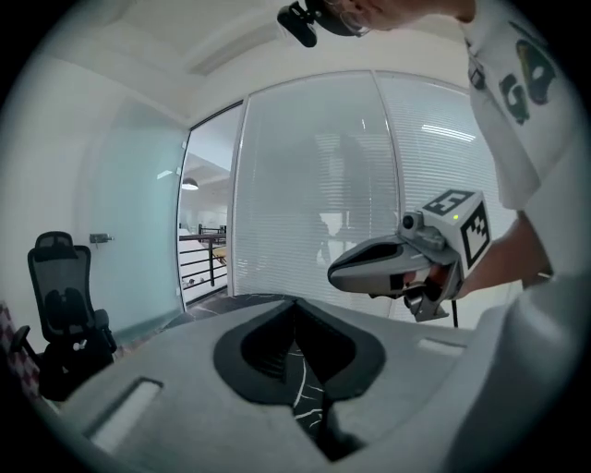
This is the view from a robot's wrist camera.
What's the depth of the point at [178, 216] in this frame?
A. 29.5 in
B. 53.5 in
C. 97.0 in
B
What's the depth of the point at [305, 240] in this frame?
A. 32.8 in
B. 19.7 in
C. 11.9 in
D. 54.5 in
A
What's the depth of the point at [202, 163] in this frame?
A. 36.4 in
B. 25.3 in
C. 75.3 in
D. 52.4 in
C
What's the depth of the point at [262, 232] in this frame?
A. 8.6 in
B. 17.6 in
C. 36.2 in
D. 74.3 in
C
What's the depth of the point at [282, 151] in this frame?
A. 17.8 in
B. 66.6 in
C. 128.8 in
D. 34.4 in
D
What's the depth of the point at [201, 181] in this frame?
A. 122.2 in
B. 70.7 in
A
